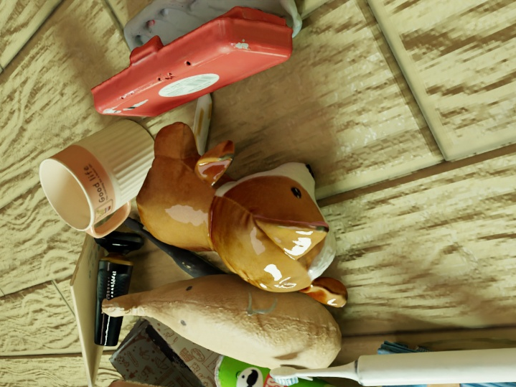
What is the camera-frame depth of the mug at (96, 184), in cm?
71.1
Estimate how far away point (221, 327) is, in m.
0.58
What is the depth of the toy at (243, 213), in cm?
57.3
